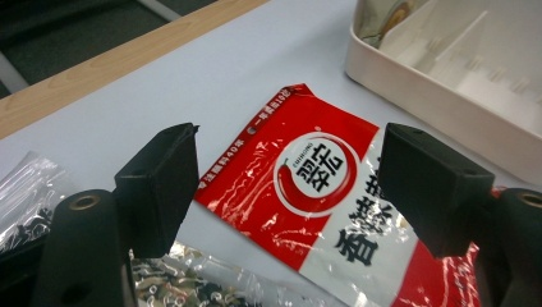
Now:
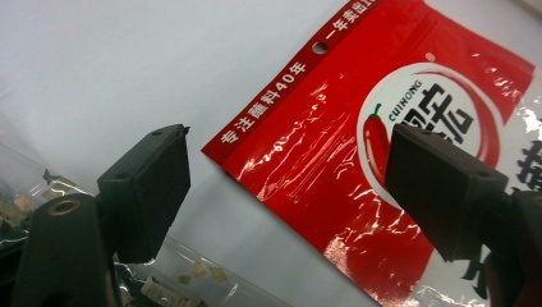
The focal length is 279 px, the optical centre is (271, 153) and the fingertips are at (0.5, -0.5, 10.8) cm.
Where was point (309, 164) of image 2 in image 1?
[248, 197]
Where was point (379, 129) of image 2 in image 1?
[287, 173]
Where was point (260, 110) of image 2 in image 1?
[218, 169]
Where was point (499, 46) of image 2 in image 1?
[360, 118]
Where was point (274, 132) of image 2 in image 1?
[226, 180]
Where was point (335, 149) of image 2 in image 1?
[262, 186]
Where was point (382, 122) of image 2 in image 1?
[289, 168]
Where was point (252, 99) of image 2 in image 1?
[214, 162]
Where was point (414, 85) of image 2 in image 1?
[308, 145]
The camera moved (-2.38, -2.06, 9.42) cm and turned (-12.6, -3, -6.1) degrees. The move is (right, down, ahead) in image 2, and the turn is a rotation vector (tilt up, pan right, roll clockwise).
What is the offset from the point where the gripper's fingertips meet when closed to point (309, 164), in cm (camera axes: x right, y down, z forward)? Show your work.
Same point in image 1: (248, 197)
Lens distortion: small
Without the rotation = (248, 197) rotated by (12.6, 3, 6.1) degrees = (262, 133)
Shift in x = 262 - 309 = -47 px
Pixels from centre = 262 - 271 = -9 px
Depth = (focal length * move right - pixels from centre * move ahead) / shift = (279 * (-2.38) - (-9) * 9.42) / (-47) = (-664.02 - (-84.78)) / (-47) = -579.24 / (-47) = 12.3 cm
Right of the camera = (x - centre x) * depth / focal length = (309 - 271) * 12.3 / 279 = 1.7 cm
Down from the camera = (y - centre y) * depth / focal length = (164 - 153) * 12.3 / 279 = 0.5 cm
From the fingertips = (right, down, depth) - fingertips = (1.7, 0.5, 12.3) - (0.5, -0.5, 10.8) = (1.2, 1.0, 1.5) cm
Between the fingers? maybe
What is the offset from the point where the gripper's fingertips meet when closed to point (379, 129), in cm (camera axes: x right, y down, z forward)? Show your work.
Same point in image 1: (287, 173)
Lens distortion: small
Without the rotation = (287, 173) rotated by (12.6, 3, 6.1) degrees = (303, 114)
Shift in x = 303 - 379 = -76 px
Pixels from centre = 303 - 271 = 32 px
Depth = (focal length * move right - pixels from centre * move ahead) / shift = (279 * (-2.38) - 32 * 9.42) / (-76) = (-664.02 - 301.44) / (-76) = -965.46 / (-76) = 12.7 cm
Right of the camera = (x - centre x) * depth / focal length = (379 - 271) * 12.7 / 279 = 4.9 cm
Down from the camera = (y - centre y) * depth / focal length = (129 - 153) * 12.7 / 279 = -1.1 cm
From the fingertips = (right, down, depth) - fingertips = (4.9, -1.1, 12.7) - (0.5, -0.5, 10.8) = (4.4, -0.6, 1.9) cm
Between the fingers? no
